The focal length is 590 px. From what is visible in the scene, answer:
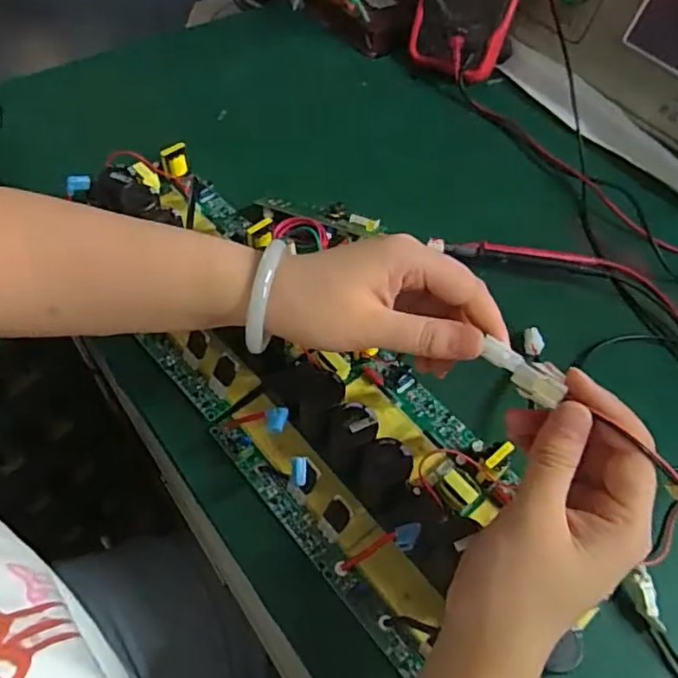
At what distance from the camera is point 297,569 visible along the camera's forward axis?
368 millimetres

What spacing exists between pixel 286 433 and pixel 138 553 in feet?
0.763

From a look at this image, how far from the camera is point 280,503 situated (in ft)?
1.239

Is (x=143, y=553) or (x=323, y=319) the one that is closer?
(x=323, y=319)

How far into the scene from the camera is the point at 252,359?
0.428 m

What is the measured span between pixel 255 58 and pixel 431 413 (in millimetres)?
467

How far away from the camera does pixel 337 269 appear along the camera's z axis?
0.975 feet

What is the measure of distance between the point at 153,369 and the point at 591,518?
304mm

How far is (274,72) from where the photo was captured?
65.4 cm

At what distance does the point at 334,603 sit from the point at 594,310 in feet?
0.989

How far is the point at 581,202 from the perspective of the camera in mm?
562

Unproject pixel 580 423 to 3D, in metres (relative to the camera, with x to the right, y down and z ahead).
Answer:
(0.109, 0.038, 0.265)

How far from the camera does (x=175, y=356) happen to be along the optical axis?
432 mm

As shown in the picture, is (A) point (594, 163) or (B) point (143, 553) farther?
(A) point (594, 163)

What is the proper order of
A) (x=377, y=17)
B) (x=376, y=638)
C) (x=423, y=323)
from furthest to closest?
(x=377, y=17) → (x=376, y=638) → (x=423, y=323)

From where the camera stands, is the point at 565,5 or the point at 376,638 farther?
the point at 565,5

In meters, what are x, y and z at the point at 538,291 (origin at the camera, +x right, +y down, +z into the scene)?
(0.166, -0.040, 0.488)

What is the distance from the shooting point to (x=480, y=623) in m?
0.253

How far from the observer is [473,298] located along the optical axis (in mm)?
295

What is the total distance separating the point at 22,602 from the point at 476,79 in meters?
0.613

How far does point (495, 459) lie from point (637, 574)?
4.00 inches

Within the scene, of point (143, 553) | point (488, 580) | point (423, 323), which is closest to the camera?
point (488, 580)

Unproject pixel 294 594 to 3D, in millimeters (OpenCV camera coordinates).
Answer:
(-28, 159, 365)
